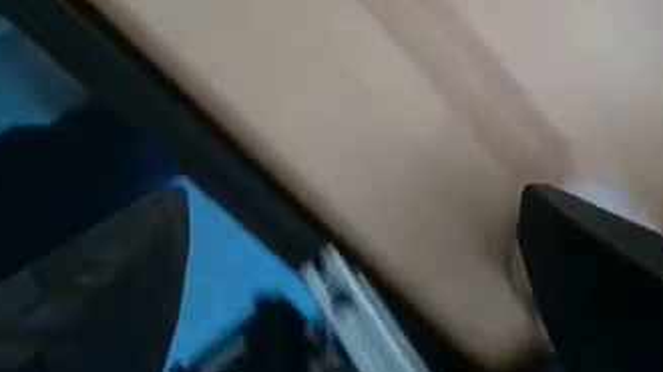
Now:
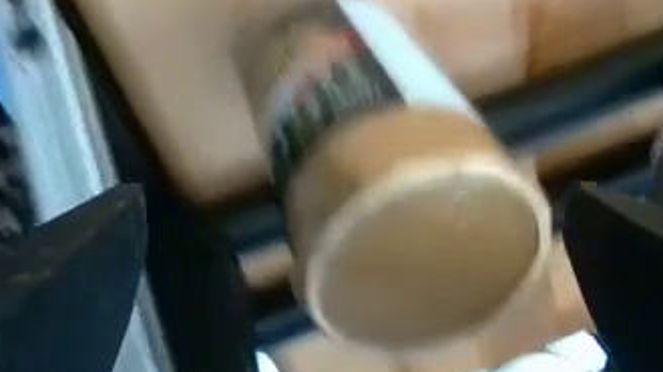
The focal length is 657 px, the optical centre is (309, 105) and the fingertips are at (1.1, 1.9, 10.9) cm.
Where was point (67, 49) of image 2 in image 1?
[366, 293]
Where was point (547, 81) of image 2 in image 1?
out of view
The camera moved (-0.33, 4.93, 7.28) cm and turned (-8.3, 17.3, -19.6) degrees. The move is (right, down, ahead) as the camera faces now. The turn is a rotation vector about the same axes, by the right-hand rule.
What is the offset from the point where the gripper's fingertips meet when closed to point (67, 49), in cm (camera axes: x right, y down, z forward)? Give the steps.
Same point in image 1: (366, 293)
Lens distortion: small
Without the rotation = (366, 293) rotated by (8.3, -17.3, 19.6) degrees = (119, 173)
Disparity in y = 173 - 49 = 124 px
Pixels from centre = 173 - 105 = 68 px
Depth = (focal length · move down - pixels from centre · move ahead) / disparity = (657 · 4.93 - 68 · 7.28) / 124 = (3239.01 - 495.04) / 124 = 2743.97 / 124 = 22.1 cm
Right of the camera = (x - centre x) · depth / focal length = (67 - 309) · 22.1 / 657 = -8.1 cm
Down from the camera = (y - centre y) · depth / focal length = (49 - 105) · 22.1 / 657 = -1.9 cm
Offset = (right, down, depth) - fingertips = (-8.1, -1.9, 22.1) - (1.1, 1.9, 10.9) = (-9.2, -3.8, 11.2) cm
Would the fingertips close on that exact spot? no
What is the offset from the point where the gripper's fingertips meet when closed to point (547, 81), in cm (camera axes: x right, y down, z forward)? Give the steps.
Same point in image 1: out of view, so can't triangulate
Depth by eye ≈ 26.9 cm
Right of the camera = (x - centre x) · depth / focal length = (547 - 309) · 26.9 / 657 = 9.7 cm
Down from the camera = (y - centre y) · depth / focal length = (81 - 105) · 26.9 / 657 = -1.0 cm
Offset = (right, down, depth) - fingertips = (9.7, -1.0, 26.9) - (1.1, 1.9, 10.9) = (8.6, -2.9, 16.0) cm
Would the fingertips close on that exact spot? no
